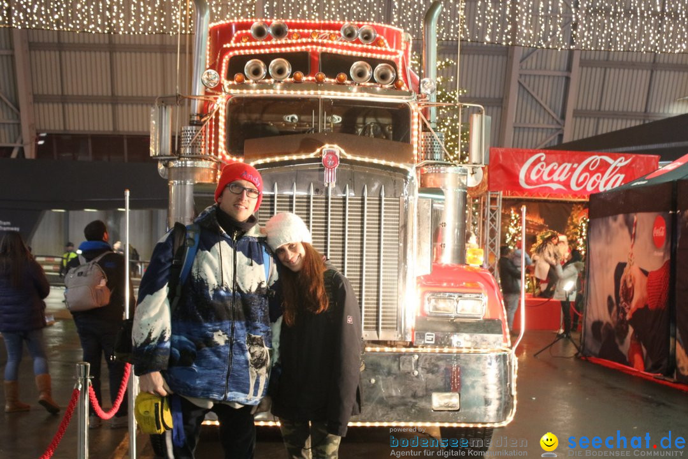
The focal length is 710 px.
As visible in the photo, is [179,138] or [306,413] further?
[179,138]

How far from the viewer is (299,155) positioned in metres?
5.42

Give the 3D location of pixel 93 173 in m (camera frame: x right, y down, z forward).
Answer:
(-7.72, -1.74, 21.97)

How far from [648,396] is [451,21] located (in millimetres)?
11937

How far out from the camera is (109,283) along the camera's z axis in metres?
6.76

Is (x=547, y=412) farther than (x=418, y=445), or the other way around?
(x=547, y=412)

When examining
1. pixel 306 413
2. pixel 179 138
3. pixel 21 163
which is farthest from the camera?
pixel 21 163

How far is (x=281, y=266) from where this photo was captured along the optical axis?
3816 millimetres

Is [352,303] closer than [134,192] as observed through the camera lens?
Yes

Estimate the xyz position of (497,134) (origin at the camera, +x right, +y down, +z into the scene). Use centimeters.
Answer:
(600, -369, 2783)

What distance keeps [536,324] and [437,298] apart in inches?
405

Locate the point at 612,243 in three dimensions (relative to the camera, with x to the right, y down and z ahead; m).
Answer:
(3.91, 0.20, 10.38)

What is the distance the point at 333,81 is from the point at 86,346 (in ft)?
11.2

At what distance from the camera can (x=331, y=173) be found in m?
5.41

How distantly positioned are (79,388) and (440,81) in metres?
14.3

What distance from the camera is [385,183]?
5523 mm

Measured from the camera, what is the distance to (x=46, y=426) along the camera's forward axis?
656cm

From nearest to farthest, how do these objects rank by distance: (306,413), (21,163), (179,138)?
(306,413), (179,138), (21,163)

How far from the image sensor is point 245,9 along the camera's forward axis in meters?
14.7

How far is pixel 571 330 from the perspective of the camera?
579 inches

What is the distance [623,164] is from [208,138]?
36.1ft

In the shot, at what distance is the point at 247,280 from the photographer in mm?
3504

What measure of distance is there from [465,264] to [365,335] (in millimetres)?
1456
